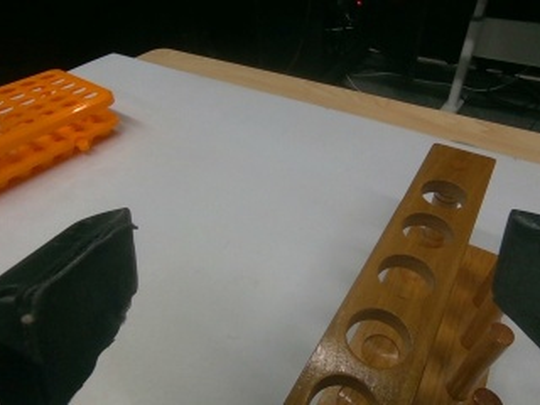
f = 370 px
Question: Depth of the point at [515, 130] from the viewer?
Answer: 40.8 centimeters or so.

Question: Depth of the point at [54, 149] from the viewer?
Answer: 36.2 centimeters or so.

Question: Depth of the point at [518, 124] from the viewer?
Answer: 152.4 centimeters or so.

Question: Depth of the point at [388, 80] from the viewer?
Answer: 189.5 centimeters or so.

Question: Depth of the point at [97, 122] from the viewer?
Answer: 39.2 centimeters or so.

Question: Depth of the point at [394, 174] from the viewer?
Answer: 33.2 centimeters or so.

